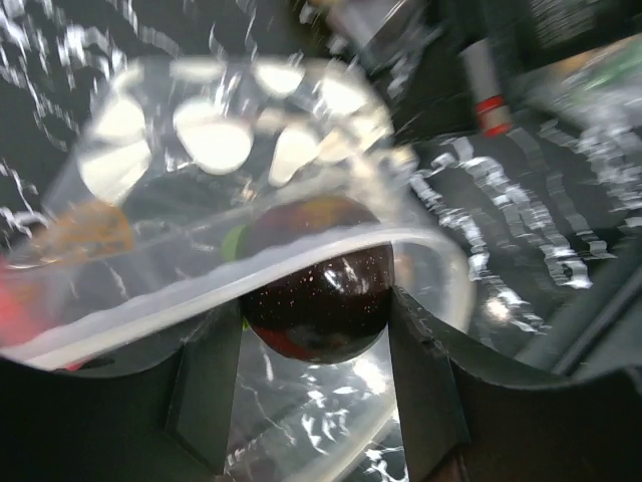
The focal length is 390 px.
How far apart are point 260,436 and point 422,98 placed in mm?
243

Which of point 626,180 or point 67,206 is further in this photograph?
point 626,180

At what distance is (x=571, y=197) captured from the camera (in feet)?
1.09

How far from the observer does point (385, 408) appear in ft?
0.92

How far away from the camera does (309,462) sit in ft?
0.86

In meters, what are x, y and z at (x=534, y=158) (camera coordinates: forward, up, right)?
(0.331, 0.074, 0.181)

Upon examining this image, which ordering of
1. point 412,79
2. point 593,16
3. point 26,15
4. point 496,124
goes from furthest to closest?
point 26,15, point 412,79, point 496,124, point 593,16

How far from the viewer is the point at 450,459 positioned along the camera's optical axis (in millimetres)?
76

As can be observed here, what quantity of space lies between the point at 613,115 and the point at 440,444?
377 mm

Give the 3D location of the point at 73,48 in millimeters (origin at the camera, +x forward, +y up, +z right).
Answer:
(268, 136, -172)

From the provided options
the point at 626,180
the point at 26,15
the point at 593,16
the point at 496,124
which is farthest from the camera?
the point at 626,180

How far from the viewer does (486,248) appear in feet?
1.02

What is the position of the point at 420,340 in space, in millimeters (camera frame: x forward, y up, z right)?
(96, -24, 24)

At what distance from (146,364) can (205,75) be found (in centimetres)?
25.9

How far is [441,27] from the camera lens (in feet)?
0.69

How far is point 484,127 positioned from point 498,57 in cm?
3.5

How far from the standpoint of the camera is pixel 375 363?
0.28m

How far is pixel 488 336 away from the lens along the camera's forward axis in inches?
11.89

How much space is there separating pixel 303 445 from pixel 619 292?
294 mm

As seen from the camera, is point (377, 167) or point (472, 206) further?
point (472, 206)

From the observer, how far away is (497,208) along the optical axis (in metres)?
0.32

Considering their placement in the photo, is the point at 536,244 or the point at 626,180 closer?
the point at 536,244

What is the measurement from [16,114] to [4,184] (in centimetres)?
4.7
